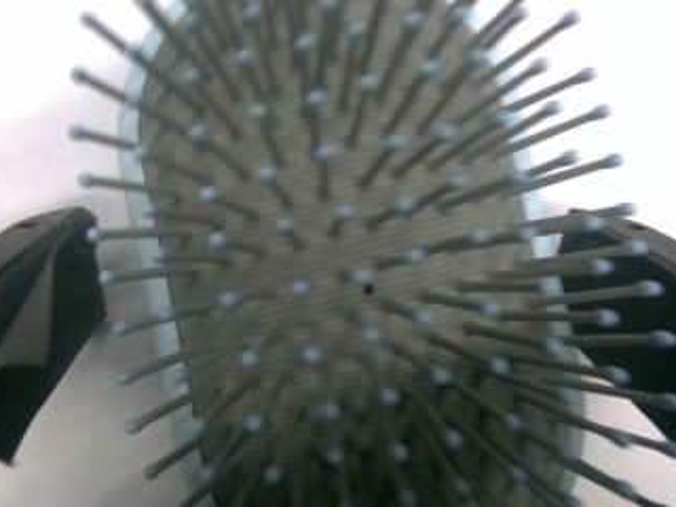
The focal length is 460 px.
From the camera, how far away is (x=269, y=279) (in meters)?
0.09

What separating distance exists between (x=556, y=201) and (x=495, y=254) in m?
0.05

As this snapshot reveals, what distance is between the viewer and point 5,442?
0.06 metres

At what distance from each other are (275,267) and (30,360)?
43mm

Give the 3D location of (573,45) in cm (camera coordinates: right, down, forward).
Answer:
(6.4, -5.7, 13.0)

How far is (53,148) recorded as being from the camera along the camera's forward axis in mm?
116

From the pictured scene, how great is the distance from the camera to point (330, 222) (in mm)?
87

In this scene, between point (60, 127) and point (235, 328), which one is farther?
point (60, 127)

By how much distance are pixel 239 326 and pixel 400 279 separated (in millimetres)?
31

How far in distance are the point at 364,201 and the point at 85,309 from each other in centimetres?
5.5

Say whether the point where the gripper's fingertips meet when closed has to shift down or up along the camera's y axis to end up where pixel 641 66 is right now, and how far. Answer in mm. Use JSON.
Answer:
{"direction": "up", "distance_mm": 46}

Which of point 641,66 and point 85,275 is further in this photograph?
point 641,66

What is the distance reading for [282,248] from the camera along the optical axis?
86mm

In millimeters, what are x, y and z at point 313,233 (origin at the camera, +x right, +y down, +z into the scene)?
(-5, -4, 87)

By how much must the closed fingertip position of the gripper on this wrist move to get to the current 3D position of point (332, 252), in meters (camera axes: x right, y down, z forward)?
(0.003, 0.004, -0.021)

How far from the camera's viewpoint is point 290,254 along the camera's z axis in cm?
8.6

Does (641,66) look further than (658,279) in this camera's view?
Yes

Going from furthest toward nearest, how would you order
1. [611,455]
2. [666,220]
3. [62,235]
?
[666,220]
[611,455]
[62,235]

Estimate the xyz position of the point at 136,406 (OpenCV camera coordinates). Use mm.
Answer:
(-52, 39, 114)

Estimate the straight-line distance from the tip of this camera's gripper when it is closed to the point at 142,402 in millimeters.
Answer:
64

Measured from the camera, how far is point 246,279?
0.282 feet

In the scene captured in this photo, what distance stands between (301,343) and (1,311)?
4.8 centimetres

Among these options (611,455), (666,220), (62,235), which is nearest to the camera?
(62,235)

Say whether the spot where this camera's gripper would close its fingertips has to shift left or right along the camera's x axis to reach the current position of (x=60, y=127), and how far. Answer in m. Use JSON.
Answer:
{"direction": "left", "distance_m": 0.070}

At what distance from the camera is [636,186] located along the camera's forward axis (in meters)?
0.13

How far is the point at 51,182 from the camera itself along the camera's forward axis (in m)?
0.12

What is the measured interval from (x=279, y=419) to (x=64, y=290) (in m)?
0.05
